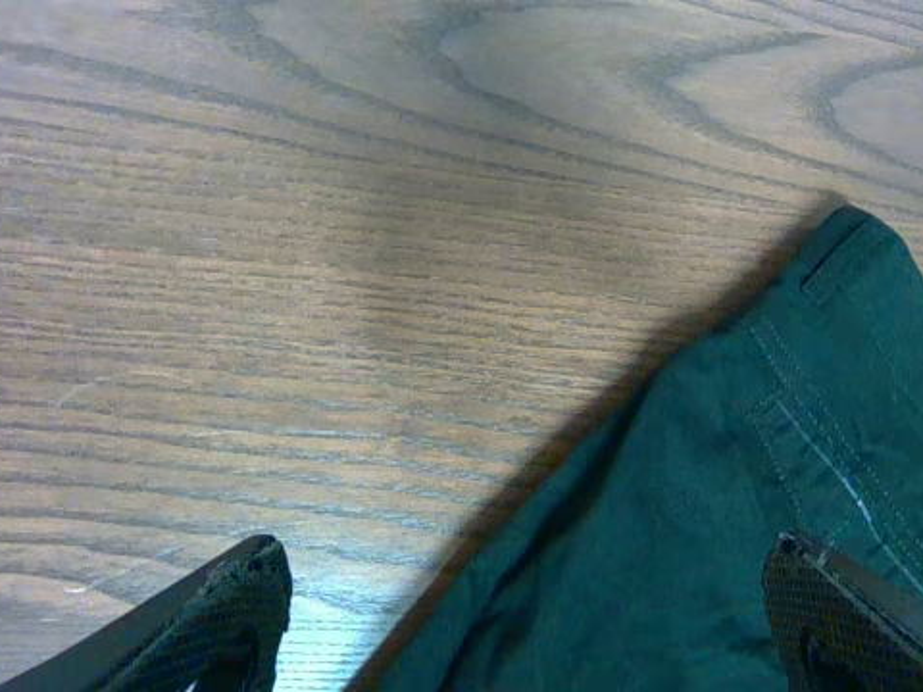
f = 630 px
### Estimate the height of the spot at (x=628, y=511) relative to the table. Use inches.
0.7 in

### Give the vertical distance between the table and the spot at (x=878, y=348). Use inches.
0.6 in

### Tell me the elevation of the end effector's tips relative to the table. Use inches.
6.8 in

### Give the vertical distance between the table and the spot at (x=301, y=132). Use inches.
0.0 in

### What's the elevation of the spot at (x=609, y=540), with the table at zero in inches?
0.7 in

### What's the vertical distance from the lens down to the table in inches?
10.6 in

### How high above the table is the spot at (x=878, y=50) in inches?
0.0 in

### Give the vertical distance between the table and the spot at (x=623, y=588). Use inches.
0.6 in

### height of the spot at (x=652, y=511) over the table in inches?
0.6 in

